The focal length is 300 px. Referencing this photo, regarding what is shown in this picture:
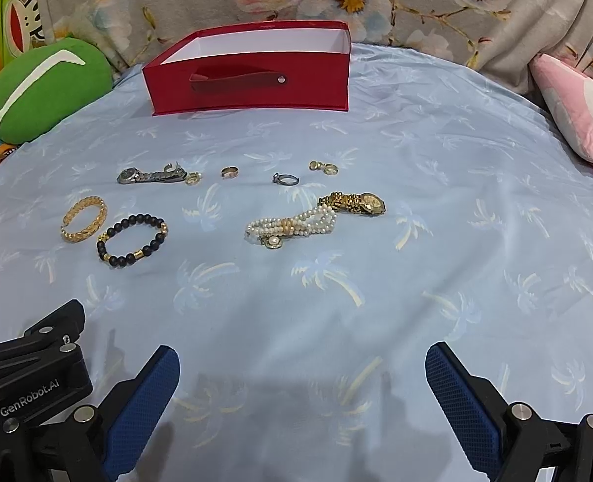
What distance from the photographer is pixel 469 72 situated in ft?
1.916

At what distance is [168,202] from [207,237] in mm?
69

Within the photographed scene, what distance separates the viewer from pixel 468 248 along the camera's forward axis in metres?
0.233

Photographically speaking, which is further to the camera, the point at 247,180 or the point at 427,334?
the point at 247,180

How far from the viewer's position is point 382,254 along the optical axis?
227mm

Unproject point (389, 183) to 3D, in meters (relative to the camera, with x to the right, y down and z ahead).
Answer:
(0.092, -0.059, 0.294)

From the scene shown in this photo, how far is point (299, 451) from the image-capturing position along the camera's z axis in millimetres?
131

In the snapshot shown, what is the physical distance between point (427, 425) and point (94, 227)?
0.313 metres

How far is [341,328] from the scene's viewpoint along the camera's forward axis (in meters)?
0.183

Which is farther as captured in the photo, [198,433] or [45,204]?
[45,204]

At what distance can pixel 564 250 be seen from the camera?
0.774 ft

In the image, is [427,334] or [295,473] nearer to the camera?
[295,473]

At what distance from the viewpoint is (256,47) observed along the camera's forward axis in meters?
0.564

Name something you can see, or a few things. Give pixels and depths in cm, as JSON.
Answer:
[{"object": "red box", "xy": [247, 81], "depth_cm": 39.3}]

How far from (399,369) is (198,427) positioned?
12.1cm

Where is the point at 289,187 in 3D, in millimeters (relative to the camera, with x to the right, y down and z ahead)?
(-6, -50, 283)

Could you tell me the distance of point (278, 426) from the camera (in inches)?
5.57

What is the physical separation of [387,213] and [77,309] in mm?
244
